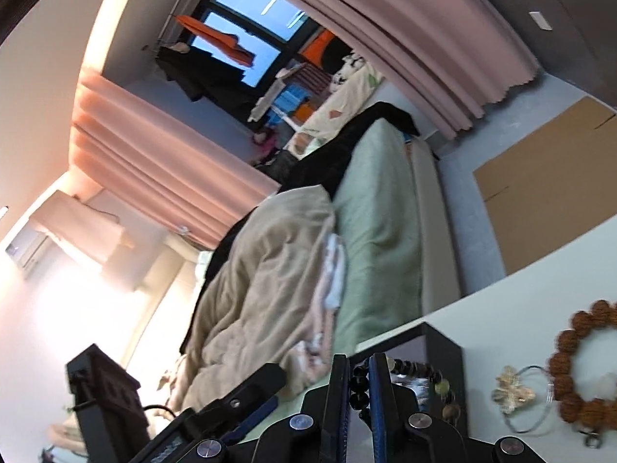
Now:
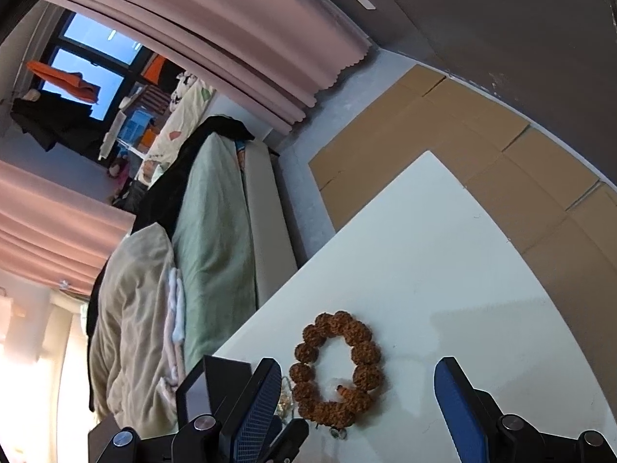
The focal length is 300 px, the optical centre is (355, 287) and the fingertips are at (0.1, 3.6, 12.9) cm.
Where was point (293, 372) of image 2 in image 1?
[557, 361]
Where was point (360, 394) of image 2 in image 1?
out of view
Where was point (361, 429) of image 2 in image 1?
out of view
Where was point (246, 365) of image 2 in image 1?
[459, 348]
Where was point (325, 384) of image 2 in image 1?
[586, 381]
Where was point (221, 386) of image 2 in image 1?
[439, 360]
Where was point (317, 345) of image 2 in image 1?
[581, 336]
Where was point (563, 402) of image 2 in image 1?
out of view
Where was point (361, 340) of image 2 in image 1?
out of view
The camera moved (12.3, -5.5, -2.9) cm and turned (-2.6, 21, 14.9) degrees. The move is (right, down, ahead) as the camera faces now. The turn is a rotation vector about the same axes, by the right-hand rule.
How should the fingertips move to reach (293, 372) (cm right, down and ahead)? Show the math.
Match in image 1: (557, 361)
Lens distortion: too large to triangulate
Depth by eye ~ 22.8 cm
Right of the camera ~ -4.9 cm
Down from the camera ~ 6.8 cm
From the fingertips = (right, down, depth) - fingertips = (-4.9, 6.8, 22.8) - (0.1, 3.6, 12.9) = (-5.0, 3.2, 9.9) cm
Between the fingers? no
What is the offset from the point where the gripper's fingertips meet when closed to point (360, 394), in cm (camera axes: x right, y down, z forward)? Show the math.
Match in image 1: out of view, so can't triangulate
Depth by eye ~ 18.4 cm
Right of the camera ~ 0.3 cm
Down from the camera ~ 6.9 cm
From the fingertips = (right, down, depth) - fingertips = (0.3, 6.9, 18.4) - (0.1, 3.6, 12.9) = (0.2, 3.3, 5.5) cm
Between the fingers? no
